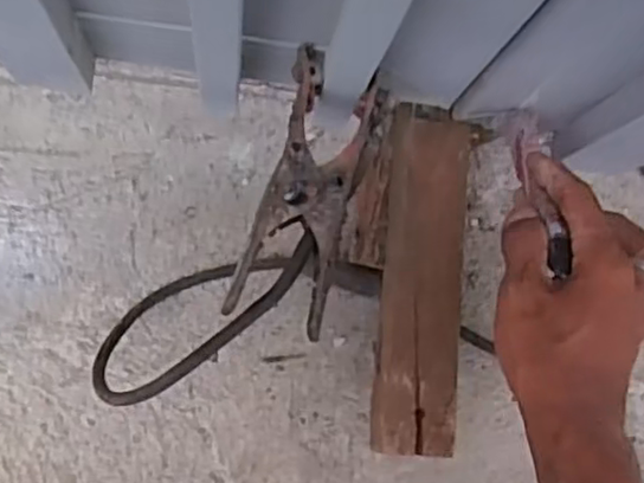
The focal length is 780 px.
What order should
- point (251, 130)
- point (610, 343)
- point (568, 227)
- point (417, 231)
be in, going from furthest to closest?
point (251, 130)
point (417, 231)
point (568, 227)
point (610, 343)

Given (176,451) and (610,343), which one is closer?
(610,343)

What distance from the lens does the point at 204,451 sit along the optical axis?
0.59 metres

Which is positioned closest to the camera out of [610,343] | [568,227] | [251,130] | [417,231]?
[610,343]

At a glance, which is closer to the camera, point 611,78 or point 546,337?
point 546,337

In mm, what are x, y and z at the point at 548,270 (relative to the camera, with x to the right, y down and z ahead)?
(116, 15, 403)

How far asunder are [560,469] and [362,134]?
0.708 ft

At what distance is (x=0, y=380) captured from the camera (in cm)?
57.4

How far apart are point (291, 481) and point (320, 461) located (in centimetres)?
2.7

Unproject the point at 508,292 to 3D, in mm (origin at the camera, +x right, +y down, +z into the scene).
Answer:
(93, 26, 392)

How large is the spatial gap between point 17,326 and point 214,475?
0.614 ft

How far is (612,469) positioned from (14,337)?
0.43m

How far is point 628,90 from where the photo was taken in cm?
45.8

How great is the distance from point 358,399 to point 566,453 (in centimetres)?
26.7

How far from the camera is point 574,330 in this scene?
371 mm

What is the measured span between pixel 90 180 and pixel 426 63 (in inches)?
10.82

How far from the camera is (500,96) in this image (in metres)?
0.50

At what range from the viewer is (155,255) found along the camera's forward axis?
597 mm

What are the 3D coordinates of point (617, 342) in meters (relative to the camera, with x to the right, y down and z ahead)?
(0.141, 0.048, 0.374)

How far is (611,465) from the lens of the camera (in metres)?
0.34

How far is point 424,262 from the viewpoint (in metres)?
0.54

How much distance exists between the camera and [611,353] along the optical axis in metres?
0.37

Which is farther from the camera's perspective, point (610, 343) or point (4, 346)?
point (4, 346)
